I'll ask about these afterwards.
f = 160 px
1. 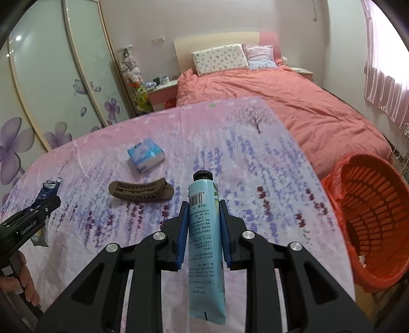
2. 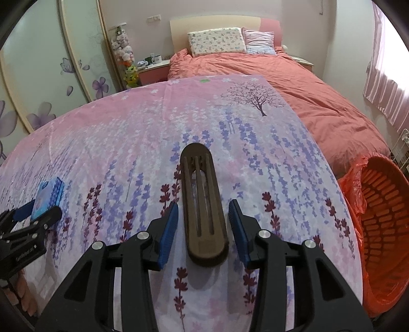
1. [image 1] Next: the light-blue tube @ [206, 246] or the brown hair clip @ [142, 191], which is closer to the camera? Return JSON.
{"answer": "light-blue tube"}
